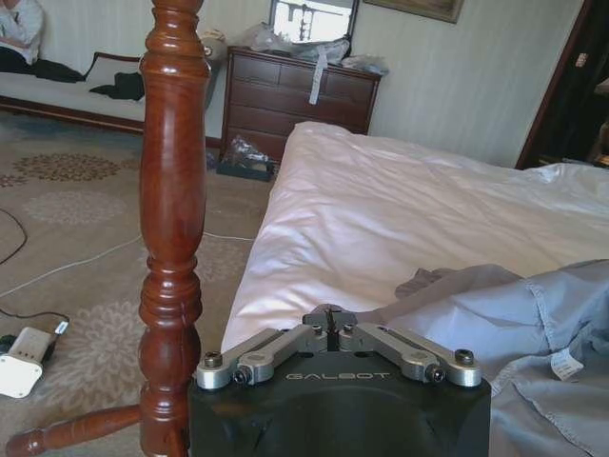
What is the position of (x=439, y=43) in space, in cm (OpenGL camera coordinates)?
(114.4, 163.5, -321.0)

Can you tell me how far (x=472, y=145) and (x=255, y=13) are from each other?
7.488ft

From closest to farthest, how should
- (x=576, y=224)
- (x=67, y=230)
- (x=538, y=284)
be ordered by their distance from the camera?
(x=538, y=284), (x=576, y=224), (x=67, y=230)

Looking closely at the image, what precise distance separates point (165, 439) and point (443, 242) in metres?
0.645

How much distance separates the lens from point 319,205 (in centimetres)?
68.3

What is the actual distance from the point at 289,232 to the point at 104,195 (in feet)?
6.227

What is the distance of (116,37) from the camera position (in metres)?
3.177

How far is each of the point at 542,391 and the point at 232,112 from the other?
9.811 ft

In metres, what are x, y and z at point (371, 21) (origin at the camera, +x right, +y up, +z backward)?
(0.550, 1.783, -3.140)

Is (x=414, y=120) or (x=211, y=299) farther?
(x=414, y=120)

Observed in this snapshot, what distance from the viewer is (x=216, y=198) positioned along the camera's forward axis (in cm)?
237.9

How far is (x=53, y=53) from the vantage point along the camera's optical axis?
10.580 feet

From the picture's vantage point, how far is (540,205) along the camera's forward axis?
1.089 m

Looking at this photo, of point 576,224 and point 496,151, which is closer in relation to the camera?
point 576,224

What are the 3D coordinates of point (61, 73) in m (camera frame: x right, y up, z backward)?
(-2.041, 1.327, -3.095)

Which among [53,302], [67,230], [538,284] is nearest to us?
[538,284]

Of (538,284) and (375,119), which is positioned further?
(375,119)

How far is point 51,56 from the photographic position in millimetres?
3234

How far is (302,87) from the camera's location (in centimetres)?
288.7

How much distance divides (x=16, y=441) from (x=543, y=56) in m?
4.149

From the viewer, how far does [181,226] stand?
0.567 meters

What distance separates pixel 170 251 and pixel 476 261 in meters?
0.481

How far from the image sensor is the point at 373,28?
316.0 cm
